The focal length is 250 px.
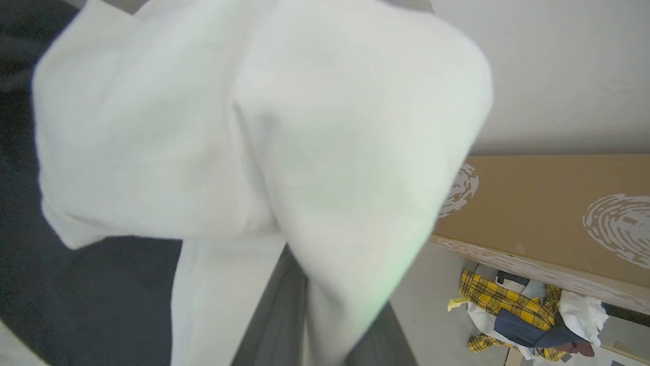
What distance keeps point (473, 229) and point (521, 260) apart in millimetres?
116

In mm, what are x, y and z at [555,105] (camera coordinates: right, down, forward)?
(459, -150, 476)

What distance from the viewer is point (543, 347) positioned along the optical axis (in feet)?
2.70

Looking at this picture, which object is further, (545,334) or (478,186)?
(545,334)

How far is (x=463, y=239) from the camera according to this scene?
24.63 inches

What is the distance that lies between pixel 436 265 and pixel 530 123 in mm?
572

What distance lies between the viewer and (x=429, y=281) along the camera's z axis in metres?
0.89

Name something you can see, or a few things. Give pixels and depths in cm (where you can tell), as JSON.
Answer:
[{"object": "box", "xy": [548, 203], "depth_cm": 51.3}, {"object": "garment", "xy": [254, 127]}]

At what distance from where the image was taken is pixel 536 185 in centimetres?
54.2

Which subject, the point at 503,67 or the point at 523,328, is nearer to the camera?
the point at 503,67

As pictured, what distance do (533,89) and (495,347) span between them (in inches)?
52.37

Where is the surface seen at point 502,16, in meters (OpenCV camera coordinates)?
(0.275, -0.255, 0.369)

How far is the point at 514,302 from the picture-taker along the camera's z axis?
0.90m

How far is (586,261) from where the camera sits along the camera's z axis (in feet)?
1.42

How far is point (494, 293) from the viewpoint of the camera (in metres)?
0.95

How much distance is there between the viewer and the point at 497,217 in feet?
1.90

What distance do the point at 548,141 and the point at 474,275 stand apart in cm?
67.0

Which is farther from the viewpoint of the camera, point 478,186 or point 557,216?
point 478,186
